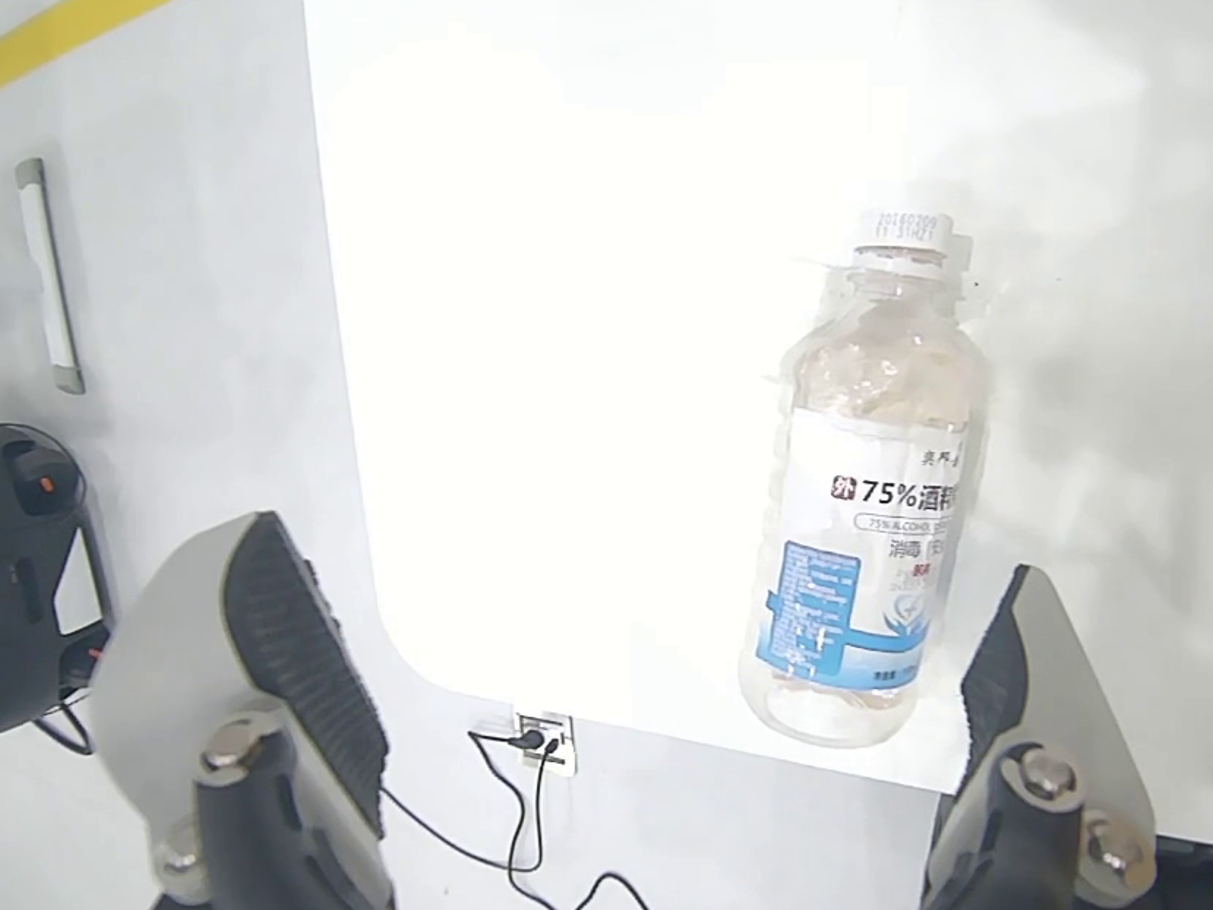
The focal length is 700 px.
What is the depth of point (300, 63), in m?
1.066
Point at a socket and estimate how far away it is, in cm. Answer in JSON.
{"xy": [558, 758], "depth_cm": 114.4}
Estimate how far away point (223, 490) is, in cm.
136.4
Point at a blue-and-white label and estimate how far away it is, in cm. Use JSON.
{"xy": [871, 496], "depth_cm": 21.9}
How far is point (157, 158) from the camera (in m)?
1.229
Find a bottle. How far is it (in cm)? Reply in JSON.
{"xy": [884, 388], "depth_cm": 21.2}
